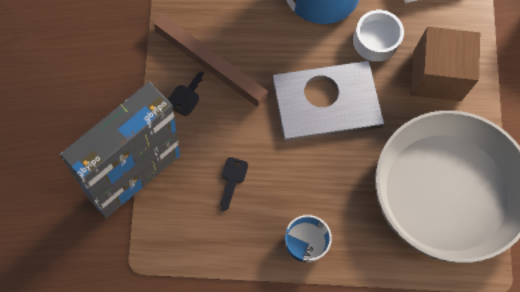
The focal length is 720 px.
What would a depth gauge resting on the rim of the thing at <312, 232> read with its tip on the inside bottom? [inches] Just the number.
0.6
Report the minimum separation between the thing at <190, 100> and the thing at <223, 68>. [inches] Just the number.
0.2
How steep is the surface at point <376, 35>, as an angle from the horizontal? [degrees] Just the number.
0
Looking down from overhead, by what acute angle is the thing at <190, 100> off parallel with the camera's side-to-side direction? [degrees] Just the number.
58
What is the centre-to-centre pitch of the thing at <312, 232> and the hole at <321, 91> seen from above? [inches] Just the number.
5.0
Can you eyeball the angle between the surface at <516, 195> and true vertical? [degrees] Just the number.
35
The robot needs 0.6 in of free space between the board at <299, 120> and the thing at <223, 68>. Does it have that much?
no
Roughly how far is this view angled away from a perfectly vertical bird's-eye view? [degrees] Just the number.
20
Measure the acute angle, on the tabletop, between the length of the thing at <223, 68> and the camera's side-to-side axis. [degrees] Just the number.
38
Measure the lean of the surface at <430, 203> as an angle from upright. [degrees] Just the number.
90
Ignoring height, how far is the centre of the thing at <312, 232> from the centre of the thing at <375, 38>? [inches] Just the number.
7.4
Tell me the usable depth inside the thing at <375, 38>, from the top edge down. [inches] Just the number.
0.5
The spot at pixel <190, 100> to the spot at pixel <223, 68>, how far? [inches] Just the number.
1.5
